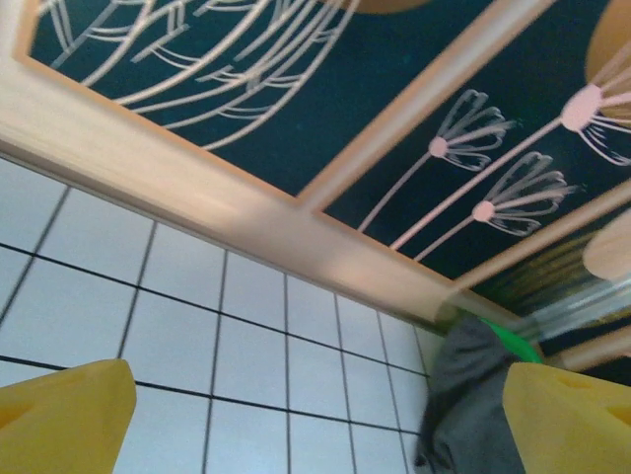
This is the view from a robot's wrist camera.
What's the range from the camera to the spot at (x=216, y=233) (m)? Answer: 0.528 m.
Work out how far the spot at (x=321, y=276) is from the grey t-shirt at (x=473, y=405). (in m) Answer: 0.294 m.
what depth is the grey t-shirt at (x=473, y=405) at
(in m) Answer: 0.568 m.
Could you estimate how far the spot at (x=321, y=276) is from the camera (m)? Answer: 0.624 m.
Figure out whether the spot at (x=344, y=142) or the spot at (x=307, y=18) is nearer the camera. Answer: The spot at (x=307, y=18).
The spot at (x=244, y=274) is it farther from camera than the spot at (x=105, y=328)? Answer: Yes.
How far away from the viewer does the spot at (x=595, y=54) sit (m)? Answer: 0.391 m.
